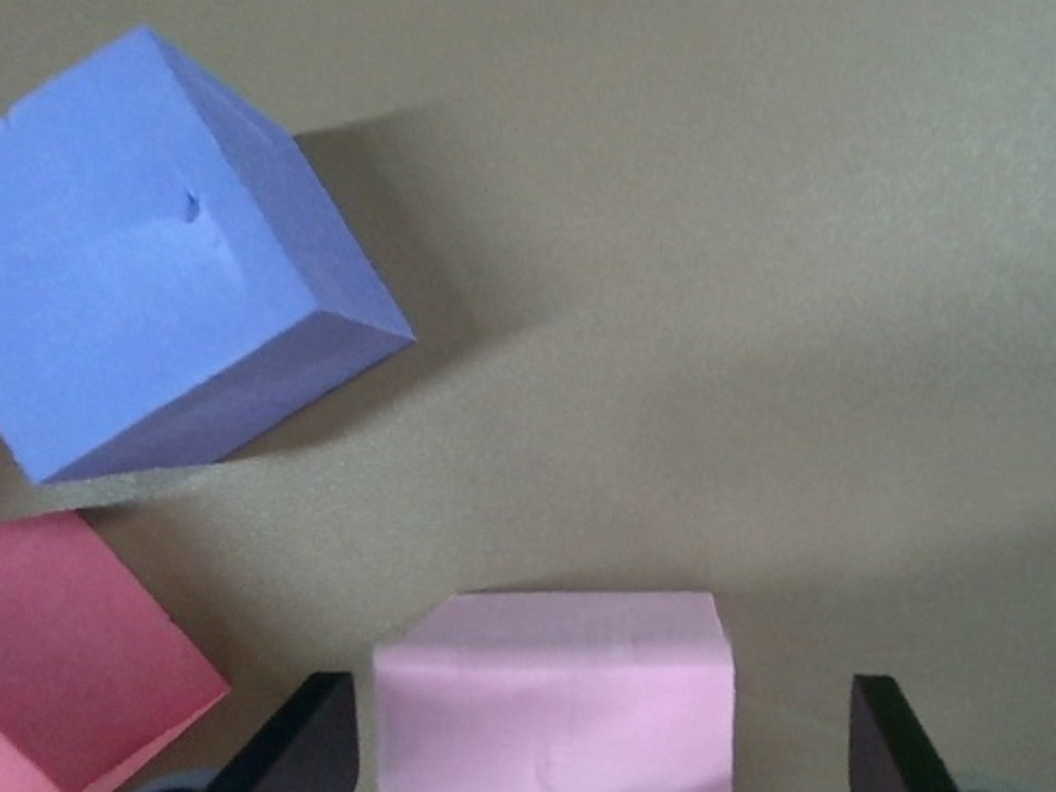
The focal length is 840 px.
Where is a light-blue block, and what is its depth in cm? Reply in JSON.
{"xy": [169, 288], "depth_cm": 14.5}
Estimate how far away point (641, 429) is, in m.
0.205
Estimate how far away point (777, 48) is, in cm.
20.7
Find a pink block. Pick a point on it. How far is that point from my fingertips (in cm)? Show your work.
Where the fingertips would meet: pixel (603, 722), depth ~ 16.4 cm
Pink block: pixel (555, 726), depth ~ 14.3 cm
Forward = object depth - fingertip depth = 14.3 - 16.4 = -2.1 cm
Right of the fingertips ~ -0.7 cm
Down from the fingertips ~ -0.7 cm
Straight-line distance = sqrt(forward**2 + right**2 + down**2) = sqrt((-2.1)**2 + (-0.7)**2 + (-0.7)**2) = 2.3 cm
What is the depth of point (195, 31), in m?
0.205
